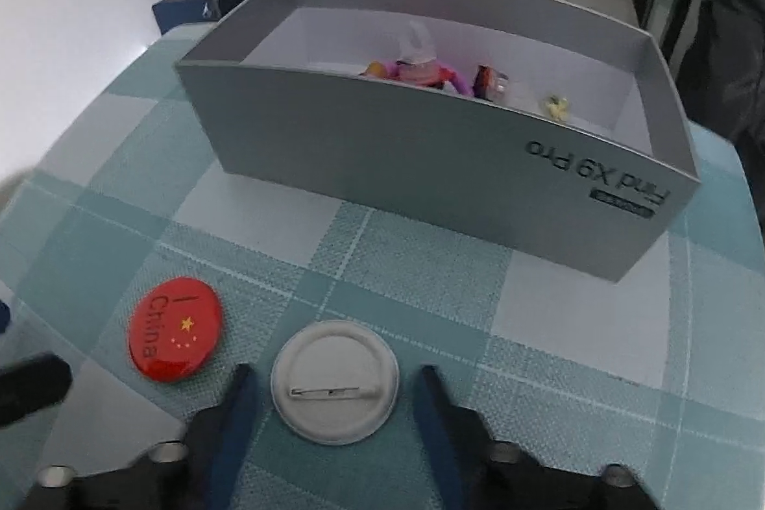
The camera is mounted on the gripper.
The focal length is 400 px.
From the camera's view, the jewelry is not on which side of the red badge seen at (175, 328): left or right?
=> left
In pixel coordinates where y counts downward from the top row, which of the jewelry or the red badge seen at (175, 328) has the larger y value?
=> the red badge
If the red badge seen at (175, 328) were slid straight up to the top edge of the photo, would it still be in the left half?
=> yes
With image rows numbered from the top starting at zero, is the row number of the jewelry larger than that of the red badge seen at (175, 328)?
=> no
